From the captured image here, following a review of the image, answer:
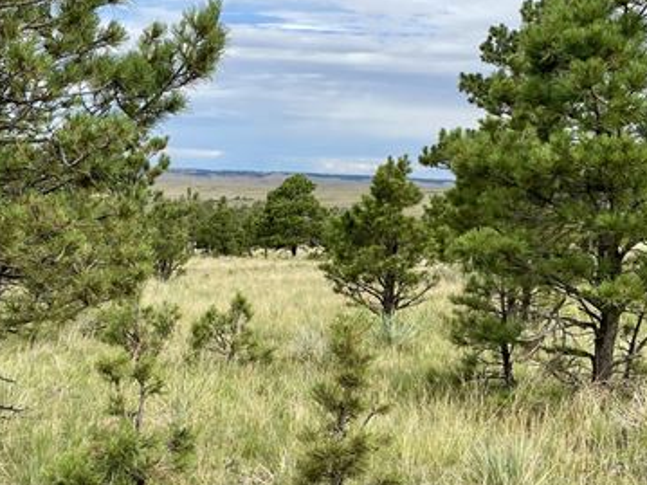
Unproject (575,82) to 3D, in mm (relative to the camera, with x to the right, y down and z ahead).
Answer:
(1977, -1252, 6379)

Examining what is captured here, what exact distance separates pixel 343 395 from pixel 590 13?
4548 millimetres

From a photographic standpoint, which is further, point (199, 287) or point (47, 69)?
point (199, 287)

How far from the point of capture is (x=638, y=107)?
6361mm

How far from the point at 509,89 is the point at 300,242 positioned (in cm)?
3661

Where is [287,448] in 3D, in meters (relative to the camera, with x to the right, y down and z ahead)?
(-0.27, 1.50, 5.47)

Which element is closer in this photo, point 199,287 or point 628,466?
point 628,466

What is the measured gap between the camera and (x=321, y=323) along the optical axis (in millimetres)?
12570

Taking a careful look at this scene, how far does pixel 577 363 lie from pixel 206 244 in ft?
130

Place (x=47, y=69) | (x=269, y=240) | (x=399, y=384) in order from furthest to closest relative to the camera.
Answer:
(x=269, y=240), (x=399, y=384), (x=47, y=69)

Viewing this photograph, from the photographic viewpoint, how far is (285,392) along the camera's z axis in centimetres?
736

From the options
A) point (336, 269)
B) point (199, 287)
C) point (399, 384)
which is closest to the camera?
point (399, 384)

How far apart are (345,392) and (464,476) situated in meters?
1.70

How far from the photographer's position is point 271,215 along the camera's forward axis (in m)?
42.3

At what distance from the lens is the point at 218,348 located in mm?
9547

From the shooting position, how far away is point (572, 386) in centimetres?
714

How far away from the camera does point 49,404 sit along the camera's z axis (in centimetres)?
681

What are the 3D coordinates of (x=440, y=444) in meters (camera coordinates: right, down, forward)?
(0.82, 1.44, 5.43)

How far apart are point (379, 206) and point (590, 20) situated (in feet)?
19.2

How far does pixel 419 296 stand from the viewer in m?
12.9

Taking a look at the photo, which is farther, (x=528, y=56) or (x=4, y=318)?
(x=528, y=56)

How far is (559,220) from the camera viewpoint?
6.87 metres

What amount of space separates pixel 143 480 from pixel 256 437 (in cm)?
202
